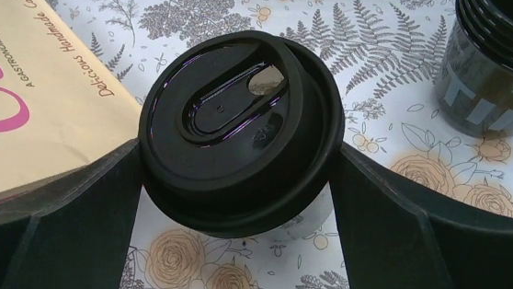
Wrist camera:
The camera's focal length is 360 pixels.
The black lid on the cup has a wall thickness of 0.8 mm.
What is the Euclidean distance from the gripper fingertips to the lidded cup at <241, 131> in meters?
0.022 m
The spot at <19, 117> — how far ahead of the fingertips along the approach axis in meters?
0.019 m
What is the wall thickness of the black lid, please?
It is 0.8 mm.
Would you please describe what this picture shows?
A gripper's two dark fingers are around a cup with a black lid, on a surface patterned with flowers and ferns, with a yellowish-orange paper-like item at the left and a dark-topped container at the right.
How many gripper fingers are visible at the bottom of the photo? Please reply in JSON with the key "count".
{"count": 2}
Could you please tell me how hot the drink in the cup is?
I'm sorry, but the temperature of anything in the cup can't be told from a photo.
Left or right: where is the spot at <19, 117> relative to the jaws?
left
